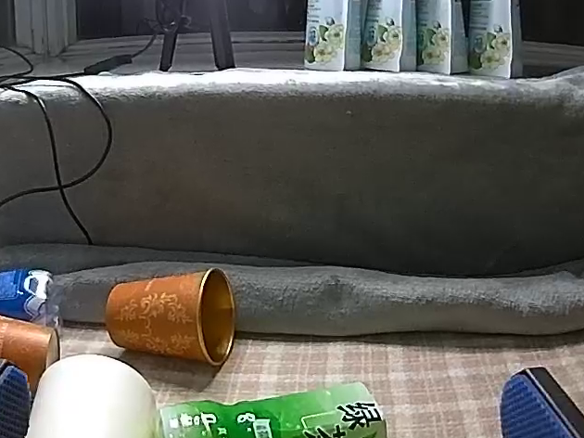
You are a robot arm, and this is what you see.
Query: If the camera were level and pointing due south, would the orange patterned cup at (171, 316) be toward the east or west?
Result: East
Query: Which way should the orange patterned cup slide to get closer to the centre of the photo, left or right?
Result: Right
